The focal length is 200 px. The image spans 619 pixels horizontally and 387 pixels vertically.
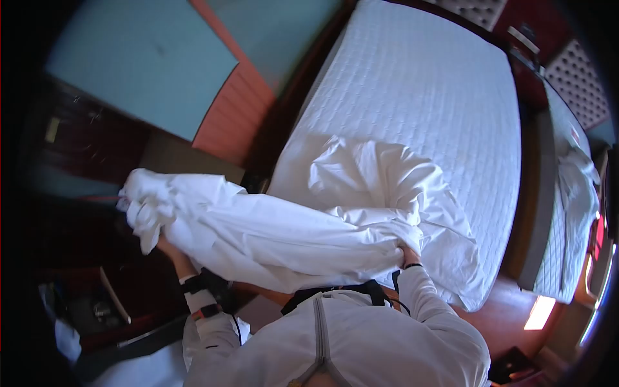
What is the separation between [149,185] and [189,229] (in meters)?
0.130

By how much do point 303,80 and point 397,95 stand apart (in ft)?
2.376

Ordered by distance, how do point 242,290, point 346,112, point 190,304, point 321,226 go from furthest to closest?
point 242,290
point 346,112
point 321,226
point 190,304

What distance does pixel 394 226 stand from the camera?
2.131 feet

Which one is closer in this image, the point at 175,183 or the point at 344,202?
the point at 175,183

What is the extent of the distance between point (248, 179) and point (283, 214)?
95.7 cm

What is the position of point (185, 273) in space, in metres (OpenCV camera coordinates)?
(-0.313, 0.187, 0.359)

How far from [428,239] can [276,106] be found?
113.9 centimetres

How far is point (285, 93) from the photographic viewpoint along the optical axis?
1.212 meters

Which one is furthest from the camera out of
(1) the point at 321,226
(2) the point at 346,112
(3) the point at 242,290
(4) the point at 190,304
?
(3) the point at 242,290

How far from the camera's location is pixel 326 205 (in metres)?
0.808

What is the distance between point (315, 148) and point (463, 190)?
2.442ft

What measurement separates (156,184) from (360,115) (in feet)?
2.789

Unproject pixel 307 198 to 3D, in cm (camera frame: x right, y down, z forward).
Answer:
(-4.8, 2.3, 81.4)

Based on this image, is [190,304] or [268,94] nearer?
[190,304]

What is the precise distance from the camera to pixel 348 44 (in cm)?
92.1

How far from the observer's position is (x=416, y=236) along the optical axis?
66.2cm

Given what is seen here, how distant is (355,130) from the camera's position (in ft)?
2.853

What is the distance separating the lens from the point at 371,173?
787mm

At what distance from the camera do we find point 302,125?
913 millimetres

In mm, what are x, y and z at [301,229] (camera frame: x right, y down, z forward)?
(-49, 100, 543)

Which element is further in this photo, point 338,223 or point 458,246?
point 458,246

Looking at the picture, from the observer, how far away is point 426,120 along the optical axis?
2.696 ft
